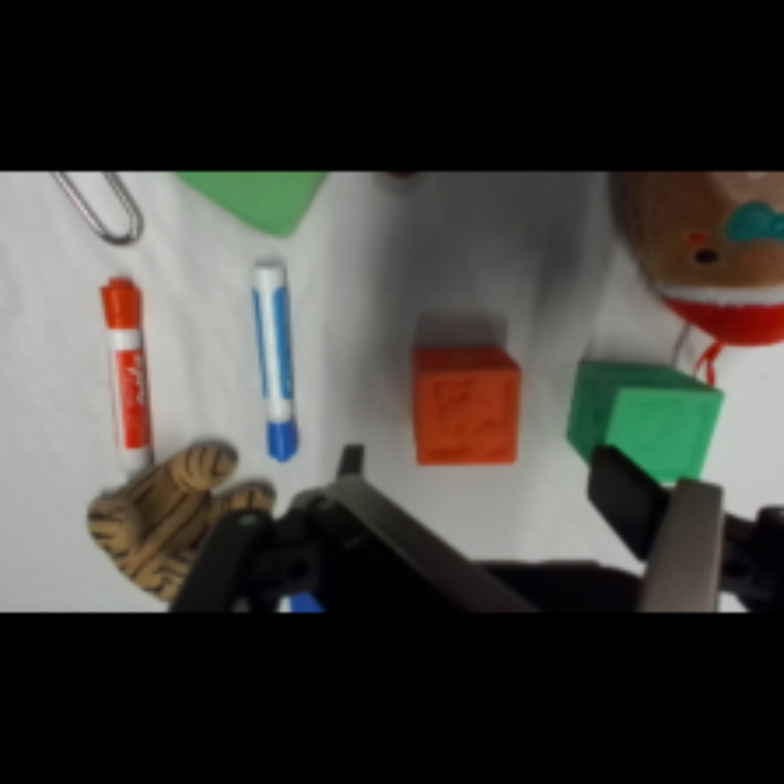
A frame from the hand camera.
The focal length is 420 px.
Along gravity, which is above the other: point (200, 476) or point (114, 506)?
point (114, 506)

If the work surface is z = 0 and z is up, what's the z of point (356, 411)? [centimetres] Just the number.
0.0

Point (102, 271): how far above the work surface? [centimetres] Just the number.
0.0

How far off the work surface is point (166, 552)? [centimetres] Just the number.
5.5

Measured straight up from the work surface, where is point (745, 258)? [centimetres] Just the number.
6.8

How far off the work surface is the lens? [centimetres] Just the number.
26.6

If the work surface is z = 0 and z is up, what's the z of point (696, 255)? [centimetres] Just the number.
5.9

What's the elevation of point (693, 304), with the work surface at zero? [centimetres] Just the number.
4.5

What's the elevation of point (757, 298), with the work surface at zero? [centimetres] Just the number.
6.2

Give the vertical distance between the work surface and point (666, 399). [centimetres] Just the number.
4.7

